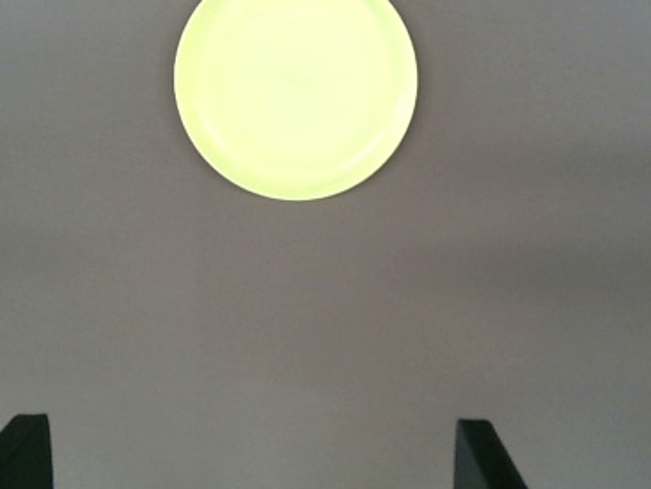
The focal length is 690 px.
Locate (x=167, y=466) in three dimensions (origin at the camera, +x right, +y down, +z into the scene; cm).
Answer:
(-14.9, 20.8, 65.8)

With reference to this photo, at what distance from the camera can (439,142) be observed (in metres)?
0.546

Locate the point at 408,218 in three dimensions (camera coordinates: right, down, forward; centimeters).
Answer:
(6.8, -2.2, 56.9)

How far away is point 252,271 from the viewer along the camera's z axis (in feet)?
1.924

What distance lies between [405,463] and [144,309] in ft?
0.915

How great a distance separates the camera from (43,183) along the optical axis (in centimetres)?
55.8

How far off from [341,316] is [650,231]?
266 millimetres

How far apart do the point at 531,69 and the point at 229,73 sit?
0.234 meters

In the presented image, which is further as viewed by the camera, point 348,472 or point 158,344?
point 348,472

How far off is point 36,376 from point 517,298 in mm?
432

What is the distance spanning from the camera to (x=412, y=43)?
0.518 m

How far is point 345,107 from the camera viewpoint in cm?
53.3

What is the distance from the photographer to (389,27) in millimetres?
507

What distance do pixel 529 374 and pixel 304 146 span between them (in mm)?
286

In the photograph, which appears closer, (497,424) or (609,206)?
(609,206)

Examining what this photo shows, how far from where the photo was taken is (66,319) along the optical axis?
60.3 cm

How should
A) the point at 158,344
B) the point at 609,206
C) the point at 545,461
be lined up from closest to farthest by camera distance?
the point at 609,206, the point at 158,344, the point at 545,461

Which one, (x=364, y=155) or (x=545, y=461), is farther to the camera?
(x=545, y=461)

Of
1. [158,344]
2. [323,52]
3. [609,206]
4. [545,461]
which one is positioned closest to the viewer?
[323,52]

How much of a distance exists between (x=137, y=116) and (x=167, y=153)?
0.038 m

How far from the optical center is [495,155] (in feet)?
1.804

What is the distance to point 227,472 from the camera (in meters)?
0.660

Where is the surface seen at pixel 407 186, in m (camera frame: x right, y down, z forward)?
(0.066, -0.048, 0.559)
